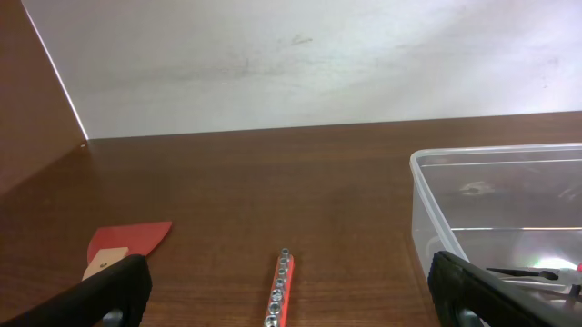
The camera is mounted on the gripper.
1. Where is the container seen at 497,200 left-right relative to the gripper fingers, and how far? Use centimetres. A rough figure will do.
22 centimetres to the right.
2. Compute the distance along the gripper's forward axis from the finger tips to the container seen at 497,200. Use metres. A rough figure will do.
Something like 0.20 metres.
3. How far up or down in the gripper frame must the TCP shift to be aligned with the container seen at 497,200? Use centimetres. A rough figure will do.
You'd move 10 centimetres down.
